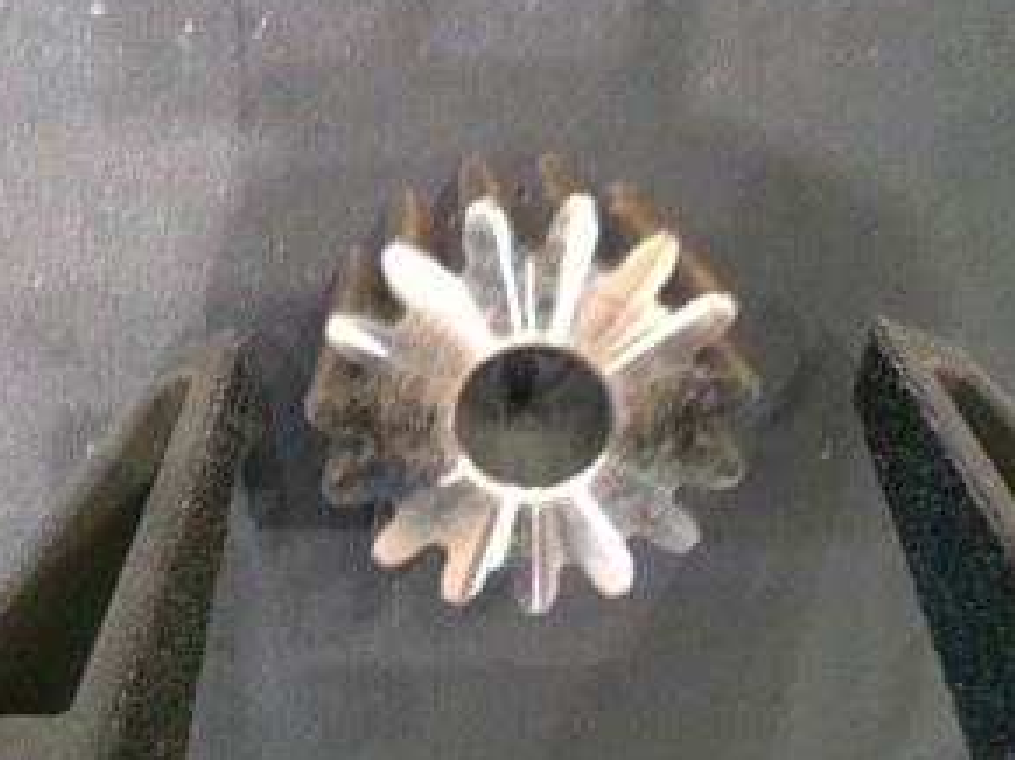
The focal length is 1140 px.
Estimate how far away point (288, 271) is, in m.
0.13
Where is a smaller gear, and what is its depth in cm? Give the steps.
Location: (565, 450)
Edge pixels: (390, 243), (663, 548)
Size in pixels = √((663 - 390)² + (548 - 243)²) = 409 px
Real size ≈ 4.0 cm
Distance = focal length × real size / size in pixels = 1140 × 4.0 / 409 = 11.1 cm
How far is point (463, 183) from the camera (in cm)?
11.9
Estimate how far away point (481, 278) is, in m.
0.10
